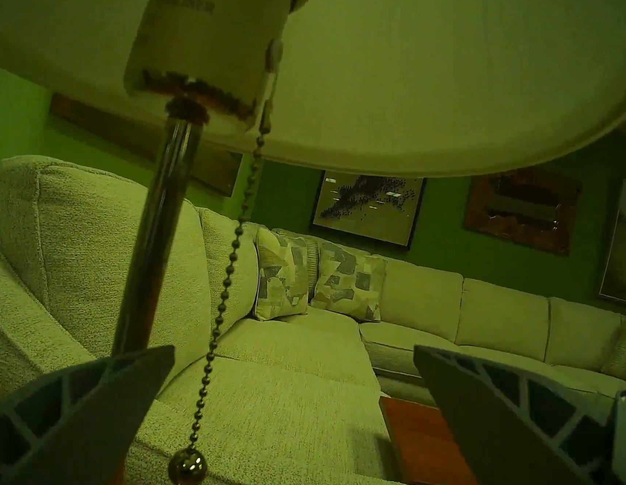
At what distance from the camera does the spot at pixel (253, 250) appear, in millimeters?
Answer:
approximately 1647 millimeters
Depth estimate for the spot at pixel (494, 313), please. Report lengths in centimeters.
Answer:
approximately 238.9 centimeters
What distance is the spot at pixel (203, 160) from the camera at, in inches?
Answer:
approximately 61.2 inches
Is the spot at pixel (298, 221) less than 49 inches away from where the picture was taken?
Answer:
no
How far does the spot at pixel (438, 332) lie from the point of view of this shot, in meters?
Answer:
approximately 2.342 meters
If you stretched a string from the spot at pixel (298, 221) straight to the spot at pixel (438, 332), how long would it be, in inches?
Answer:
approximately 50.1 inches
